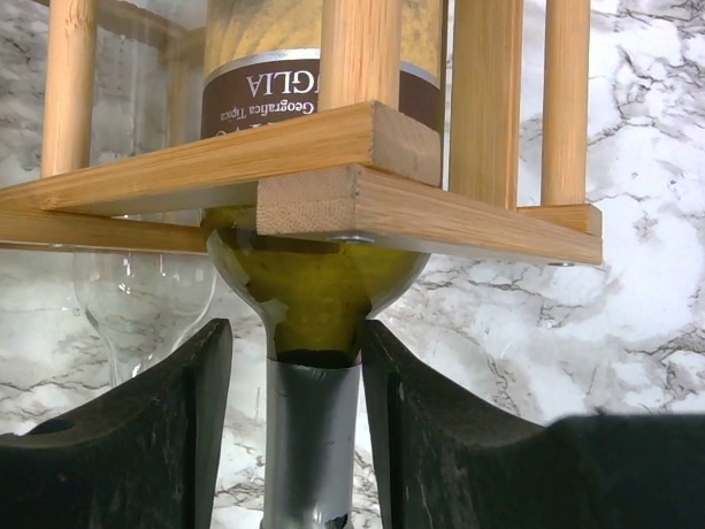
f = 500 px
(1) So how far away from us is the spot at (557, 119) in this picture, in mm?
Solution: The spot at (557, 119) is at a depth of 155 mm.
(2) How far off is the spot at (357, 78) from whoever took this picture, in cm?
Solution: The spot at (357, 78) is at a depth of 7.5 cm.
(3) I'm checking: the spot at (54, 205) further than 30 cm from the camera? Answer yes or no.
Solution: No
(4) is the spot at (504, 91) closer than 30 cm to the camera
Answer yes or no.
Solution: Yes
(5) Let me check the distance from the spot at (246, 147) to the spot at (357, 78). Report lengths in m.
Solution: The direct distance between the spot at (246, 147) and the spot at (357, 78) works out to 0.021 m.
